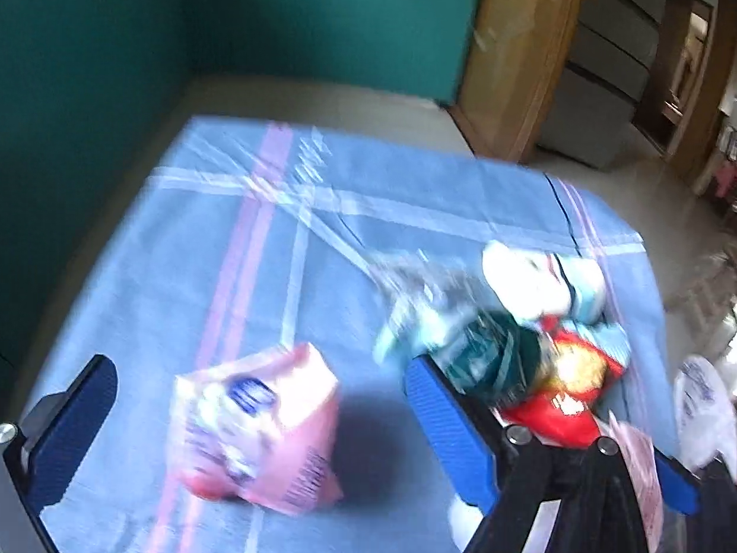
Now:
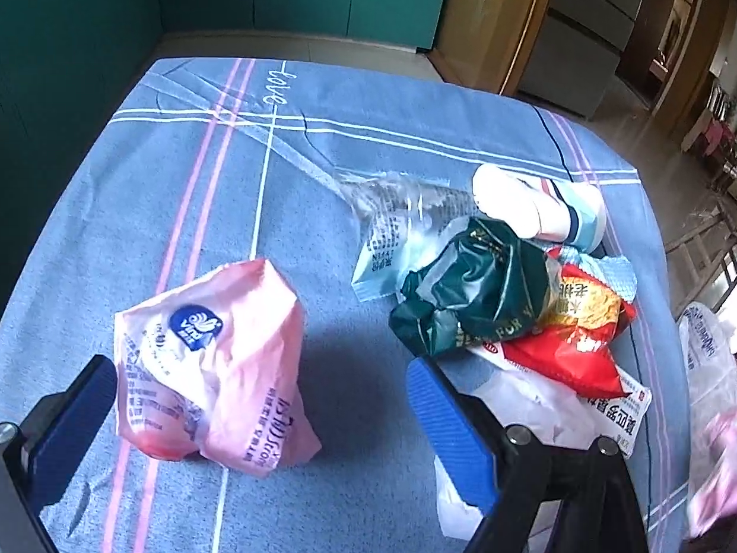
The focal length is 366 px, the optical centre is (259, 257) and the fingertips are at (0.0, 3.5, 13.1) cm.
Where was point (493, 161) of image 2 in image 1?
[504, 236]
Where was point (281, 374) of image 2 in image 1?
[319, 442]
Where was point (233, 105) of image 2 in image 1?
[269, 175]
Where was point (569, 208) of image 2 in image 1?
[570, 287]
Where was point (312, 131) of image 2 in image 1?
[344, 211]
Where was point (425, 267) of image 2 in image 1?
[439, 347]
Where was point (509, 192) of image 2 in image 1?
[516, 274]
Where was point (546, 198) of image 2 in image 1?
[550, 279]
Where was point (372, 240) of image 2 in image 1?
[393, 318]
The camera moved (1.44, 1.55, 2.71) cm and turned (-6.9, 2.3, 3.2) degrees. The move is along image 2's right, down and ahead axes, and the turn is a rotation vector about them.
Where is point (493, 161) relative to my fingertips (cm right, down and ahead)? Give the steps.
Same point in image 1: (504, 236)
Lens distortion: too large to triangulate
Estimated depth ≈ 25.3 cm
Right of the camera ≈ 19.6 cm
Down from the camera ≈ -8.0 cm
Offset = (right, down, depth) − fingertips = (19.6, -8.0, 25.3) − (0.0, 3.5, 13.1) = (19.6, -11.5, 12.2) cm
Would closing now pinch that exact spot? no
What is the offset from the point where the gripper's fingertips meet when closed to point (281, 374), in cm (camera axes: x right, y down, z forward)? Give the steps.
Same point in image 1: (319, 442)
Lens distortion: too large to triangulate
Estimated depth ≈ 10.2 cm
Right of the camera = (x − centre x) × depth ÷ focal length = (281 − 259) × 10.2 ÷ 366 = 0.6 cm
Down from the camera = (y − centre y) × depth ÷ focal length = (374 − 257) × 10.2 ÷ 366 = 3.3 cm
Offset = (right, down, depth) − fingertips = (0.6, 3.3, 10.2) − (0.0, 3.5, 13.1) = (0.6, -0.2, -2.9) cm
Would closing now pinch that exact spot? maybe
